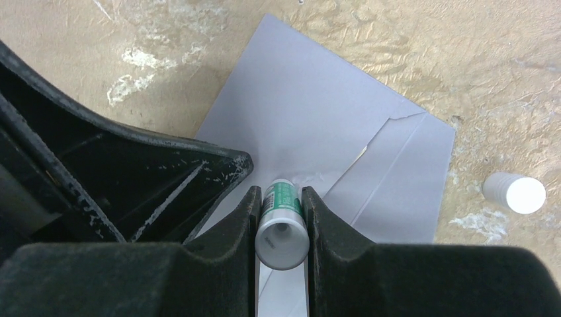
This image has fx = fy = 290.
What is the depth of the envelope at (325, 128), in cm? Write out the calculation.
Physical span ≈ 15.0 cm
Endpoints: (203, 122), (453, 135)
Apparent span = √((453 - 203)² + (135 - 122)²) = 250 px
Depth = focal length · physical span / apparent span = 290 · 15.0 / 250 = 17.4 cm
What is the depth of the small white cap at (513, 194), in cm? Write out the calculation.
Physical span ≈ 1.9 cm
Endpoints: (508, 209), (520, 175)
Apparent span = √((520 - 508)² + (209 - 175)²) = 36 px
Depth = focal length · physical span / apparent span = 290 · 1.9 / 36 = 15.3 cm
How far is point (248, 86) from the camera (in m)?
0.17
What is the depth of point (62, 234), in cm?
8.8
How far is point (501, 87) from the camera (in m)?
0.16
